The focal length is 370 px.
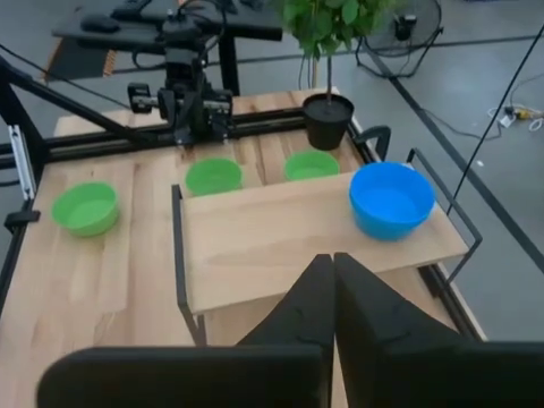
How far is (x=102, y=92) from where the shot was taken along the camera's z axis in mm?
2618

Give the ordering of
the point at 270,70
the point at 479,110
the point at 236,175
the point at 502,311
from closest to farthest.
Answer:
1. the point at 236,175
2. the point at 502,311
3. the point at 479,110
4. the point at 270,70

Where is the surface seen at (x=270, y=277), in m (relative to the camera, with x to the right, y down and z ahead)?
(-0.001, 0.098, 0.493)

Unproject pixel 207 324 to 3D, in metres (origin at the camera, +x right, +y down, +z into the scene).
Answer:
(-0.103, 0.197, 0.605)

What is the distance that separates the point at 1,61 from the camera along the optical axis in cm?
71.0

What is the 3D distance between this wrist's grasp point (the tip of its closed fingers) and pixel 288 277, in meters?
0.393

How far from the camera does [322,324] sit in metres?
0.064

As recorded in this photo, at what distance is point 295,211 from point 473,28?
3641 millimetres

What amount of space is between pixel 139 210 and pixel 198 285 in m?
0.345

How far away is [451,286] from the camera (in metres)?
0.613

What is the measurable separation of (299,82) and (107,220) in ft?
7.271

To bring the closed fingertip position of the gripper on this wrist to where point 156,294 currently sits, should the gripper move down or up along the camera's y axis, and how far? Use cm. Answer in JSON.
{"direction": "down", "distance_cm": 13.4}

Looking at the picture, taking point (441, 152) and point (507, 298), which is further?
point (441, 152)

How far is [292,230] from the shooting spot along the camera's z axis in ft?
1.797

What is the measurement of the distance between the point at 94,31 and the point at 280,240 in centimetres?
105.0

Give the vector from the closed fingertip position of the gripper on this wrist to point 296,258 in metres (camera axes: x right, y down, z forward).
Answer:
(0.017, 0.058, 0.406)

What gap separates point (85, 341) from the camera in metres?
0.589

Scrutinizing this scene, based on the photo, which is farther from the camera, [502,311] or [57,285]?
[502,311]

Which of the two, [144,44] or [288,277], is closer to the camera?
[288,277]

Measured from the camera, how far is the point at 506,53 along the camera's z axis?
2940 mm

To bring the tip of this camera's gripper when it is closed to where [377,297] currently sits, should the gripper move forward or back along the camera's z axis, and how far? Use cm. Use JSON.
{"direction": "back", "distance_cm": 3.4}

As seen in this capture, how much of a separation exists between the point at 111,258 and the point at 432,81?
2666 millimetres

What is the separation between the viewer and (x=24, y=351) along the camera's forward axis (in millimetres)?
581

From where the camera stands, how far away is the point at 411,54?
114.55 inches

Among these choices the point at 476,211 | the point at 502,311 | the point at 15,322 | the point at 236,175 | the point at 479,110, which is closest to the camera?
the point at 15,322

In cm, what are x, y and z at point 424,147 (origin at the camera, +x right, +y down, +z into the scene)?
(92.0, -33.7, 214.7)

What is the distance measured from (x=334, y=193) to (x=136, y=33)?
3.079 ft
